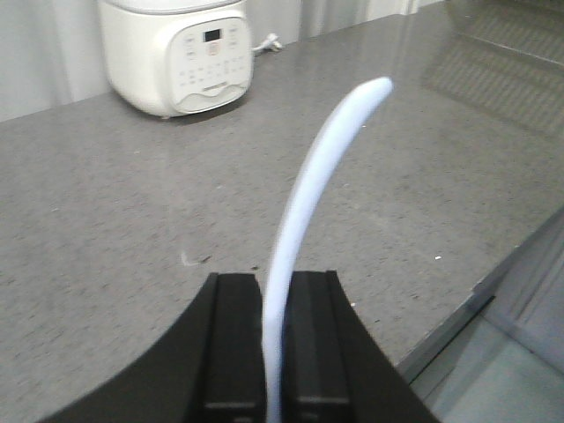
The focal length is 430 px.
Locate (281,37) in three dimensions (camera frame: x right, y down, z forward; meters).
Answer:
(0.020, -0.342, 0.958)

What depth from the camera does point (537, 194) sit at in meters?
0.57

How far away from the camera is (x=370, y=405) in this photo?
0.07 meters

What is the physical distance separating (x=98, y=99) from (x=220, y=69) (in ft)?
0.75

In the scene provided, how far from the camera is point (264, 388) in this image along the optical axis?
0.08 meters

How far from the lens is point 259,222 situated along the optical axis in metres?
0.51

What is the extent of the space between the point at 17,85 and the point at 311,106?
1.514 ft

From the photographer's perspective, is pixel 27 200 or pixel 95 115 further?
pixel 95 115

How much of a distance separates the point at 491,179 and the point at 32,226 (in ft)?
1.90

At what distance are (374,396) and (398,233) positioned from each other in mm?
450

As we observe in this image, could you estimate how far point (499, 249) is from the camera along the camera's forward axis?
491 millimetres

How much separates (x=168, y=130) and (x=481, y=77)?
0.62 m

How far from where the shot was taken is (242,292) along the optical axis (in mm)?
108

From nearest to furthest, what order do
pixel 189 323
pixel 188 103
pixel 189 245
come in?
pixel 189 323
pixel 189 245
pixel 188 103

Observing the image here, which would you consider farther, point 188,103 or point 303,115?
point 303,115

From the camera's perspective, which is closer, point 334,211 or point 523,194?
point 334,211

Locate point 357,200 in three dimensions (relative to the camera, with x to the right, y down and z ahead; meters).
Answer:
(0.107, 0.009, 0.550)

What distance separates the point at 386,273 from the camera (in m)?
0.46

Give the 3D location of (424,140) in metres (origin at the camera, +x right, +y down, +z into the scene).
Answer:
(0.233, -0.082, 0.672)

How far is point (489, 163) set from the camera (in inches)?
24.70

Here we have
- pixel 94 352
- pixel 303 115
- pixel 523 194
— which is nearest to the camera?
pixel 94 352

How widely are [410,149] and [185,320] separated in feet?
1.99

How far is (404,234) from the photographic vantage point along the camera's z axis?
503 millimetres
